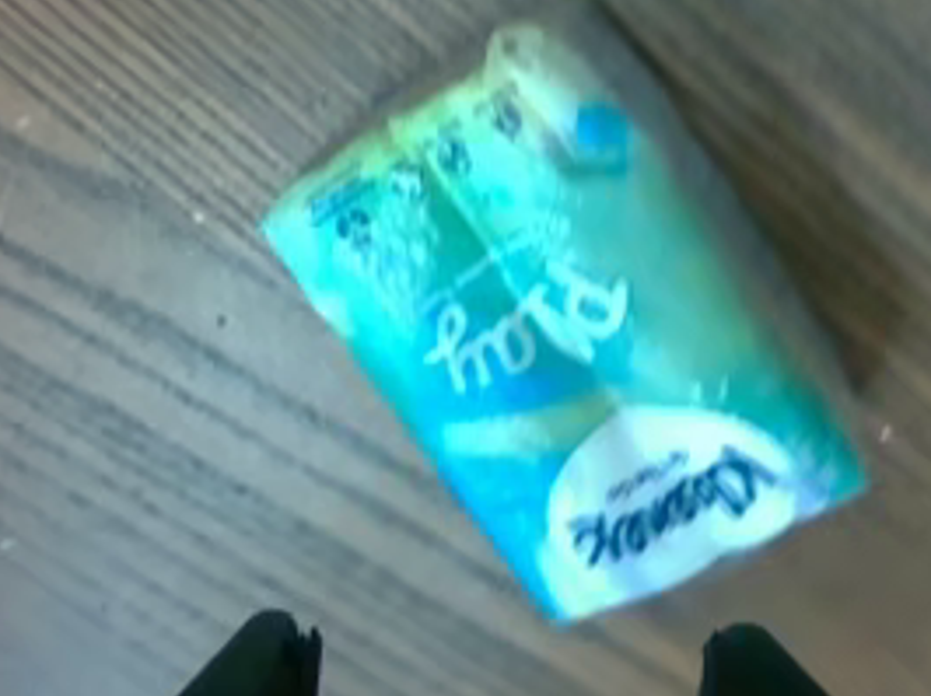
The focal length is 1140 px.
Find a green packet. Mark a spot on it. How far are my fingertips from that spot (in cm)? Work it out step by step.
Where the fingertips would meet: pixel (537, 681), depth ≈ 9.5 cm
Green packet: pixel (523, 250), depth ≈ 14.0 cm
Ahead = object depth − fingertip depth = 14.0 − 9.5 = 4.5 cm
Right of the fingertips ≈ -0.2 cm
Down from the fingertips ≈ -3.7 cm
Distance = √(ahead² + right² + down²) = √(4.5² + (-0.2)² + (-3.7)²) = 5.8 cm
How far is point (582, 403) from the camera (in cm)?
14.7
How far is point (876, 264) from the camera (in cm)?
16.0
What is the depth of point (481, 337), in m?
0.14
